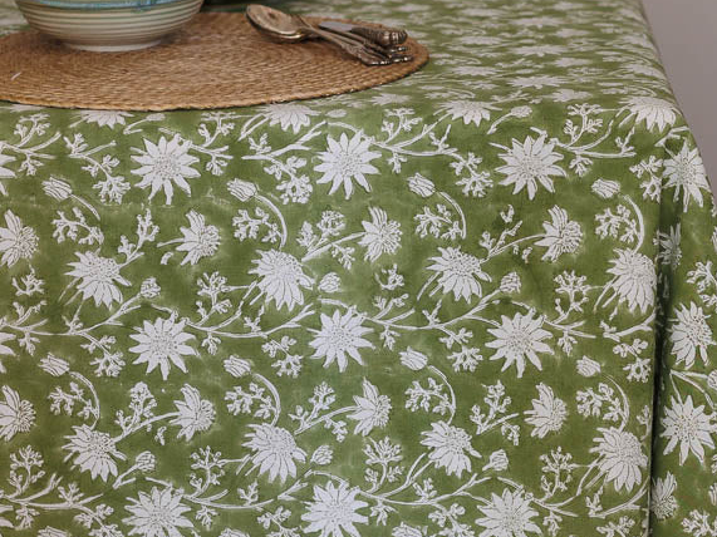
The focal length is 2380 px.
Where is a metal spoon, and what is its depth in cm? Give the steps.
Location: (312, 33)
Edge pixels: (245, 13), (403, 60)
Size in the image = √((403 − 245)² + (60 − 13)²) = 165 px
True size ≈ 15.4 cm
Depth = focal length × true size / size in the image = 2380 × 15.4 / 165 = 222.1 cm
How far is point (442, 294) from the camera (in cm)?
198.3
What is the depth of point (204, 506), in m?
2.024
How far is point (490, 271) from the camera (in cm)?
198.0
